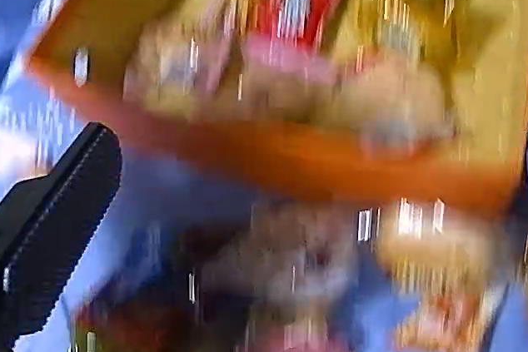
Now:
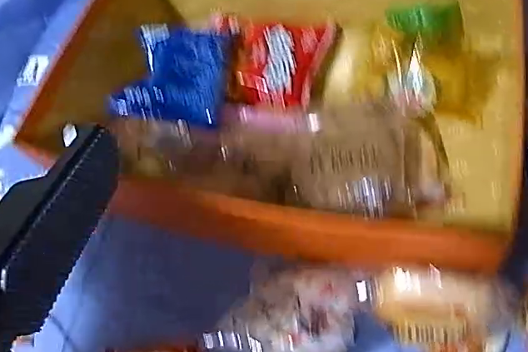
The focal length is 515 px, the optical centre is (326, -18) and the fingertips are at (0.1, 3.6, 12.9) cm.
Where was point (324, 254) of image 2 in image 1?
[328, 192]
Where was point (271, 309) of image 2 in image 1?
[271, 245]
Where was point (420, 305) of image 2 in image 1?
[420, 248]
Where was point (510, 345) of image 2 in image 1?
[508, 298]
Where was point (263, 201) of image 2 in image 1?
[272, 136]
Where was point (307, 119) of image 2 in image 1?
[320, 58]
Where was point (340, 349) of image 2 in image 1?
[335, 291]
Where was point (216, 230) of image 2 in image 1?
[223, 163]
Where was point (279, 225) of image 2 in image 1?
[286, 161]
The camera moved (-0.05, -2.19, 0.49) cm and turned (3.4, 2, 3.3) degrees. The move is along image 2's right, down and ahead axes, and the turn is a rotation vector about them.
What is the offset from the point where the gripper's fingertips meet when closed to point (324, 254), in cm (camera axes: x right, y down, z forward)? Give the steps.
Match in image 1: (328, 192)
Lens distortion: too large to triangulate
Estimated depth ≈ 28.2 cm
Right of the camera ≈ -0.1 cm
Down from the camera ≈ 16.5 cm
Offset = (right, down, depth) − fingertips = (-0.1, 16.5, 28.2) − (0.1, 3.6, 12.9) = (-0.2, 12.9, 15.3) cm
Between the fingers? no
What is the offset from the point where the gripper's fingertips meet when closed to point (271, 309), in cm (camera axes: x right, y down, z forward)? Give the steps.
Match in image 1: (271, 245)
Lens distortion: too large to triangulate
Estimated depth ≈ 25.6 cm
Right of the camera ≈ -3.2 cm
Down from the camera ≈ 19.2 cm
Offset = (right, down, depth) − fingertips = (-3.2, 19.2, 25.6) − (0.1, 3.6, 12.9) = (-3.3, 15.6, 12.7) cm
Between the fingers? no
